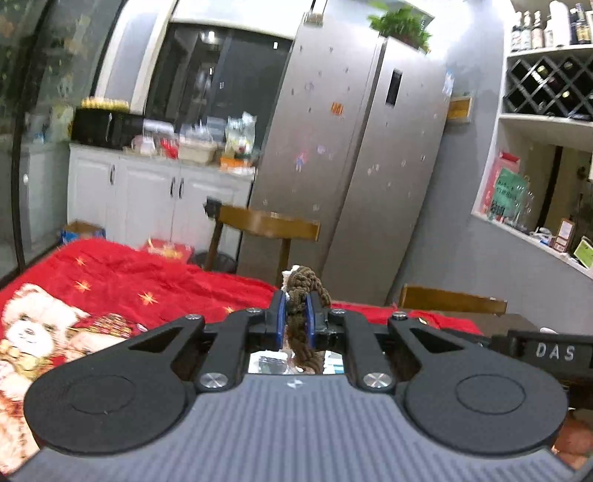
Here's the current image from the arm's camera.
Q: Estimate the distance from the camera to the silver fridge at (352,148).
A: roughly 1.32 m
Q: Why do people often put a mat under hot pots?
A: It keeps the heat from damaging the table or counter.
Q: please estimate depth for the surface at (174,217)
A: roughly 1.66 m
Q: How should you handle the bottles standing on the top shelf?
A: Grip each one firmly but gently and keep it upright, since glass can break.
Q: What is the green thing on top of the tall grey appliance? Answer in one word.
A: Plant
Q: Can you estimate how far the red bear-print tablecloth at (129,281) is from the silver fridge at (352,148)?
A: roughly 1.18 m
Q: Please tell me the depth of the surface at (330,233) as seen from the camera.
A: roughly 1.44 m
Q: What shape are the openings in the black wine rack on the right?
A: Diamond-shaped
